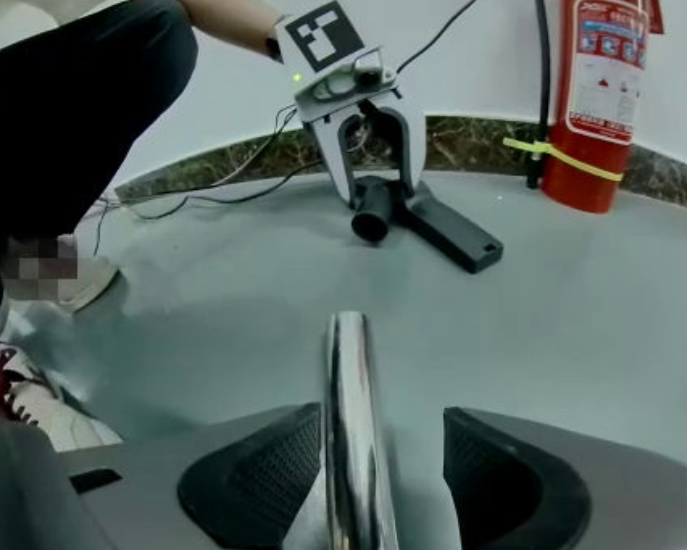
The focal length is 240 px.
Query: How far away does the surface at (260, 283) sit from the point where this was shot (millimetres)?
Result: I'd say 263 millimetres.
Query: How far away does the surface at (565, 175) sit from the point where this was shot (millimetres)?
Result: I'd say 270 millimetres.
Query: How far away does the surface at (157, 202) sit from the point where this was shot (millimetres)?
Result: I'd say 667 millimetres.
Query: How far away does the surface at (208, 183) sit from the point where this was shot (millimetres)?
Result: I'd say 609 millimetres.
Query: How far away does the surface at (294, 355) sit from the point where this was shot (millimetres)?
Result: I'd say 187 millimetres.
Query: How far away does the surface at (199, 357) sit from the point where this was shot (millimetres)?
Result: I'd say 203 millimetres.
